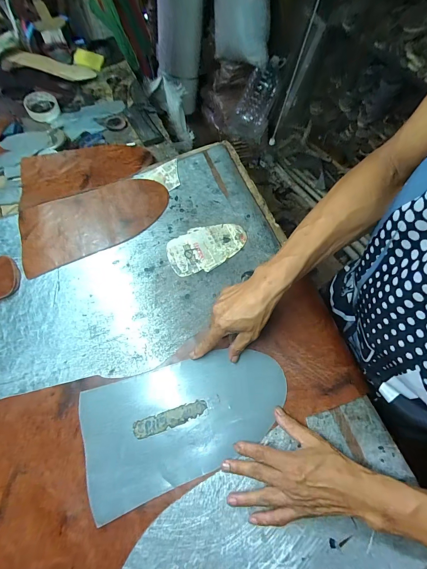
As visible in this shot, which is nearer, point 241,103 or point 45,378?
point 45,378

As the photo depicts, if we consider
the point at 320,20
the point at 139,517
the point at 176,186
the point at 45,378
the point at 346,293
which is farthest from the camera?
the point at 320,20

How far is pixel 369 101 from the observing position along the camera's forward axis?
4.248 feet

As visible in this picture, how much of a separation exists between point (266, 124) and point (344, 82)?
442mm

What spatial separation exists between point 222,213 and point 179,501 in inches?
18.75

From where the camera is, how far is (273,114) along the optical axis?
1.639m

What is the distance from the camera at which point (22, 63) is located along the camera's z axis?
0.776m

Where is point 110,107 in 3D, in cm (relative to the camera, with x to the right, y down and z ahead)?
(-29.3, -50.1, 76.4)

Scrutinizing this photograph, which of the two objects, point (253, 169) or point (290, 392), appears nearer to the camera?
point (290, 392)

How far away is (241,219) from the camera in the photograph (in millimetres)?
537

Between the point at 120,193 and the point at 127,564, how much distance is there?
1.989 feet

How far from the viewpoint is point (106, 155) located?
646 millimetres

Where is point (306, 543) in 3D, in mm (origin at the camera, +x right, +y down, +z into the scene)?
(115, 320, 333)

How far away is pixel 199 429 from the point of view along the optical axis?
1.284 feet

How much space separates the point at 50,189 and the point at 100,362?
16.71 inches

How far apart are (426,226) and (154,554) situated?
1.587ft

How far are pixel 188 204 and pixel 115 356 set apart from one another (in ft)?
1.069

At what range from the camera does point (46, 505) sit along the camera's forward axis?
0.360 m

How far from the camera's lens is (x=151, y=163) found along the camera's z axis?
0.620 metres

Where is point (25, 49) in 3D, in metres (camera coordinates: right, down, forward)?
(-0.576, -0.719, 0.826)

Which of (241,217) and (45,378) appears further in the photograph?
(241,217)

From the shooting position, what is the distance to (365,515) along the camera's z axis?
0.970 ft

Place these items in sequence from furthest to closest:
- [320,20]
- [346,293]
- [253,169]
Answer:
[253,169] > [320,20] > [346,293]
